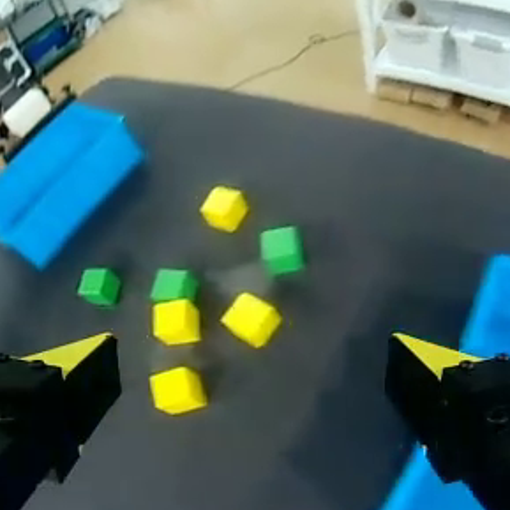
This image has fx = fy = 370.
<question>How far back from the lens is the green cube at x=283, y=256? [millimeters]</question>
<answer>326 mm</answer>
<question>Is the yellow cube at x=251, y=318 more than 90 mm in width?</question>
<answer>no</answer>
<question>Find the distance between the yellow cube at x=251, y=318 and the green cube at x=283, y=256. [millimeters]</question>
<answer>63 mm</answer>
